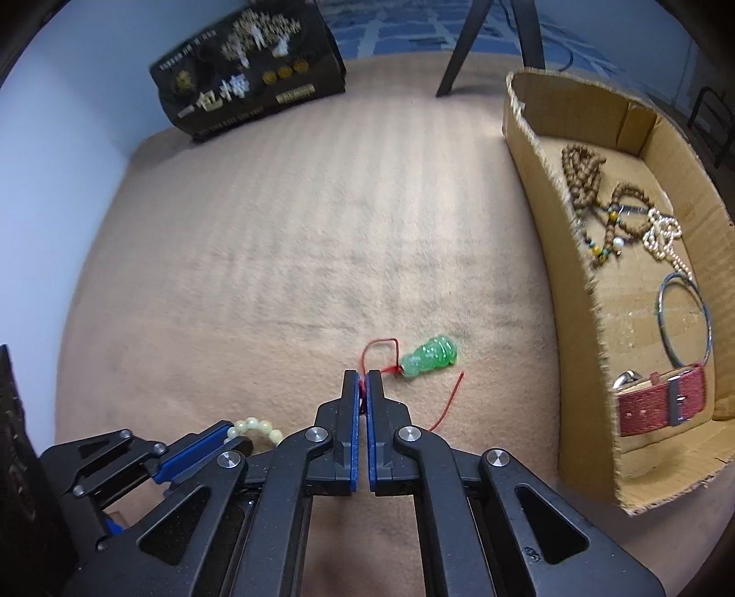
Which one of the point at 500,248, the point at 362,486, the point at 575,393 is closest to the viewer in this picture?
the point at 575,393

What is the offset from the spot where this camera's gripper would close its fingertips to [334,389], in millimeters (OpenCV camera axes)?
(-15, 8, 16)

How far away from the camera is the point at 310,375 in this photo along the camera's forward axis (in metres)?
0.151

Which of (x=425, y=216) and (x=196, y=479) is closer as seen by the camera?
(x=196, y=479)

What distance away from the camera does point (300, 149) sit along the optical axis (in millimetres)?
228

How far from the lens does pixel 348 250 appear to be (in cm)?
17.4

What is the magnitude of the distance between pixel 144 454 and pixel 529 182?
26.4 cm

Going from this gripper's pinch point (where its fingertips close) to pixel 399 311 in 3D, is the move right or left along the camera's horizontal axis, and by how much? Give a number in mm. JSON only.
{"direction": "right", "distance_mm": 19}

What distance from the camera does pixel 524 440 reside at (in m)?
0.111

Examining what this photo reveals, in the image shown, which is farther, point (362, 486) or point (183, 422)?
point (183, 422)

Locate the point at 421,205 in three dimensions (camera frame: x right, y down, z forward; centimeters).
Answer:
(3.9, -6.5, 17.3)

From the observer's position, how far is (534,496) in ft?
0.161

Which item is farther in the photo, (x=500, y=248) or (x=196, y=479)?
(x=500, y=248)

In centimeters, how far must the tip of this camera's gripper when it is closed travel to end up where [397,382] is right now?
1.9

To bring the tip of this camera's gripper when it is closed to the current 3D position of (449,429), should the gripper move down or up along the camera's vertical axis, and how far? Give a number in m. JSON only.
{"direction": "down", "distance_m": 0.024}

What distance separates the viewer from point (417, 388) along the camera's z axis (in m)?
0.135

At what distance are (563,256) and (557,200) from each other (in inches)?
0.99

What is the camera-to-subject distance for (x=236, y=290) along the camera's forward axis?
186 mm

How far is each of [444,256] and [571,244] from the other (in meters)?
0.079

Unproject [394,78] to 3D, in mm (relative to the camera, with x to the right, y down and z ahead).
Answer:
(38, -262, 248)

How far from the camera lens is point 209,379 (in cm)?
16.7

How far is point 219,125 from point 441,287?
1.134 feet

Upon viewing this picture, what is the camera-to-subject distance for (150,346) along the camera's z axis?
0.633 ft

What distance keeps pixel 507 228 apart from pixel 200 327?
0.219 m

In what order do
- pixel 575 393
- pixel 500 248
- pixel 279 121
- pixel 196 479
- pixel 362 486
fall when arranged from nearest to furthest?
pixel 196 479 → pixel 575 393 → pixel 362 486 → pixel 500 248 → pixel 279 121

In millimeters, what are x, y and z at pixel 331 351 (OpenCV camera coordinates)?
(-16, 25, 153)

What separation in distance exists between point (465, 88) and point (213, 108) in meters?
0.295
